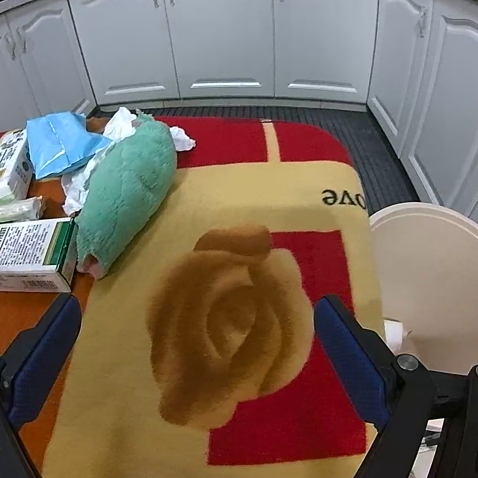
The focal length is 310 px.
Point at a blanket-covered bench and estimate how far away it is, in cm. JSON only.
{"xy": [290, 179], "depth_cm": 25.8}
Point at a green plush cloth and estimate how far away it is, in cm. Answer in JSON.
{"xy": [130, 189], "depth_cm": 21.3}
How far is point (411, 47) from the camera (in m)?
0.733
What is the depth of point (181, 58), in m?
1.284
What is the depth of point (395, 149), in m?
0.990
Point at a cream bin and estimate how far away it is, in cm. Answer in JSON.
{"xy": [455, 274], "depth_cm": 30.2}
